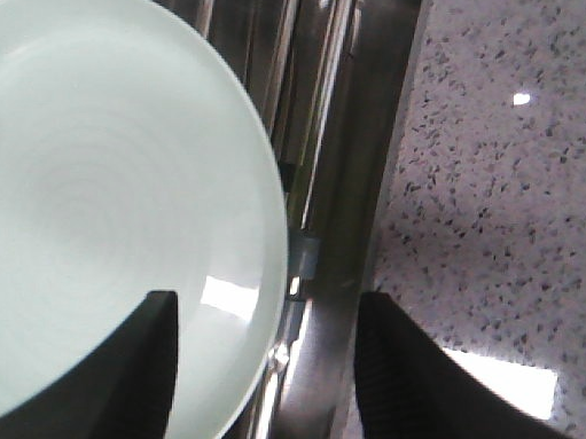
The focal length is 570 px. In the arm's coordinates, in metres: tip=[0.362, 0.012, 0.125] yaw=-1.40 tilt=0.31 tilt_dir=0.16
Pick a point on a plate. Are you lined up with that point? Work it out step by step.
Plate: pixel (92, 169)
Where the gripper would land: (266, 266)
Gap right in the image ~ -0.067 m
Gap up in the image ~ 0.030 m
Image right, in the arm's axes = (cos(yaw), sin(yaw)) = (cos(-1.40), sin(-1.40)) = (0.170, -0.985)
Image up, in the arm's axes = (-sin(yaw), cos(yaw)) = (0.985, 0.170)
Move = gap right * image right + gap up * image up = -0.067 * (0.170, -0.985) + 0.030 * (0.985, 0.170) = (0.018, 0.071) m
Target = tip + move = (0.362, 0.012) + (0.018, 0.071) = (0.380, 0.083) m
Length of the move = sqrt(0.018**2 + 0.071**2) = 0.073 m
Lined up (within 0.02 m)? 0.073 >= 0.02, so no
